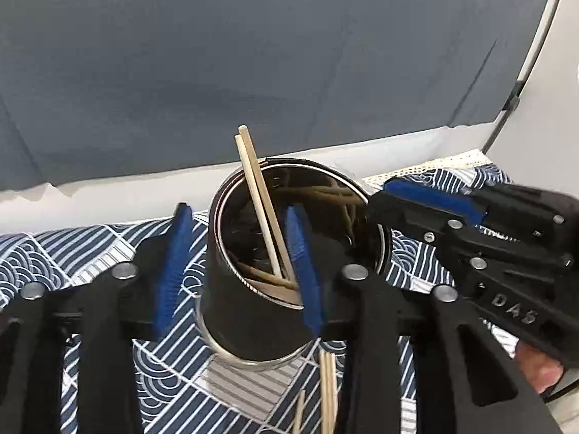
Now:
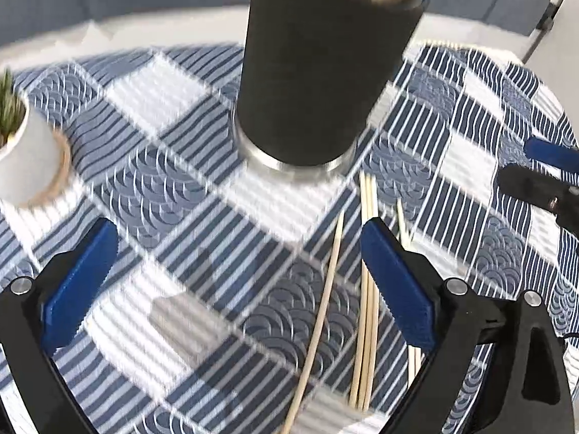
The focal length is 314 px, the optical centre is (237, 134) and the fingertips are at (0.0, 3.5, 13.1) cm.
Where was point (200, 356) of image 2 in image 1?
out of view
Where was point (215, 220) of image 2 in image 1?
[191, 406]
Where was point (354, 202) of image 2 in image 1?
[314, 377]
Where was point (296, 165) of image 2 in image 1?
[257, 360]
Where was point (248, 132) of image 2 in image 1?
[213, 333]
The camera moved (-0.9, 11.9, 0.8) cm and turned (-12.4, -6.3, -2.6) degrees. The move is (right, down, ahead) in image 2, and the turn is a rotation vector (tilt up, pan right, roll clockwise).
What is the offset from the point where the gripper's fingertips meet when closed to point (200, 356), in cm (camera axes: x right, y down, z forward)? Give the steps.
In image 1: out of view, so can't triangulate
Estimated depth ~ 16.8 cm
Right of the camera ~ -2.5 cm
Down from the camera ~ 14.7 cm
Offset = (right, down, depth) - fingertips = (-2.5, 14.7, 16.8) - (0.0, 3.5, 13.1) = (-2.5, 11.2, 3.7) cm
Between the fingers? no
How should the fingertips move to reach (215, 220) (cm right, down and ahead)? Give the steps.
In image 1: (191, 406)
Lens distortion: too large to triangulate
Estimated depth ~ 22.8 cm
Right of the camera ~ -1.6 cm
Down from the camera ~ 6.4 cm
Offset = (right, down, depth) - fingertips = (-1.6, 6.4, 22.8) - (0.0, 3.5, 13.1) = (-1.6, 2.9, 9.7) cm
Between the fingers? no
